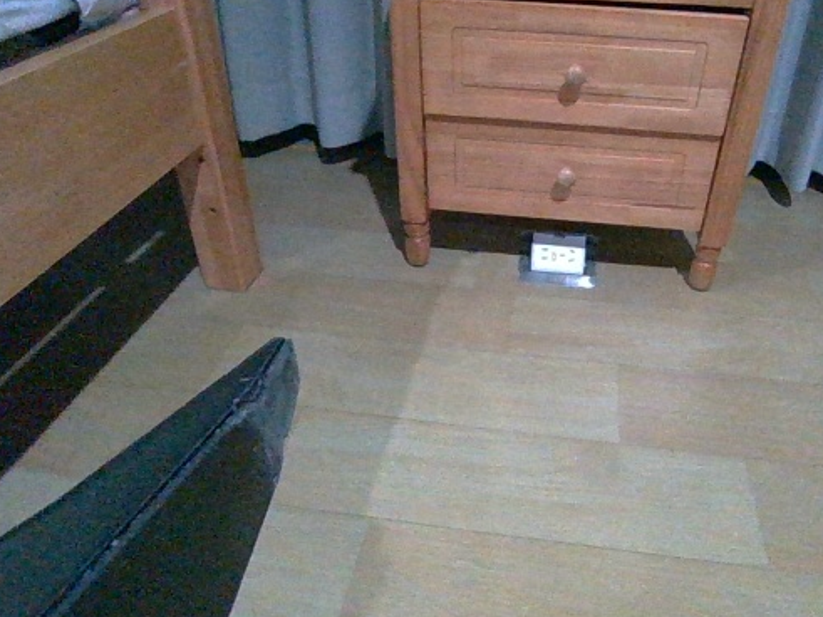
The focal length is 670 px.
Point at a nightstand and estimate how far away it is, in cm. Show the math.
Position in the image: (585, 41)
Edge pixels: (393, 61), (764, 93)
Size in pixels = √((764 - 393)² + (93 - 61)²) = 372 px
True size ≈ 44.3 cm
Distance from the camera = focal length × true size / size in pixels = 670 × 44.3 / 372 = 79.8 cm
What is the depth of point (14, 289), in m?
0.544
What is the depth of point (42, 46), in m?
0.599
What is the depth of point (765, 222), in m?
1.141
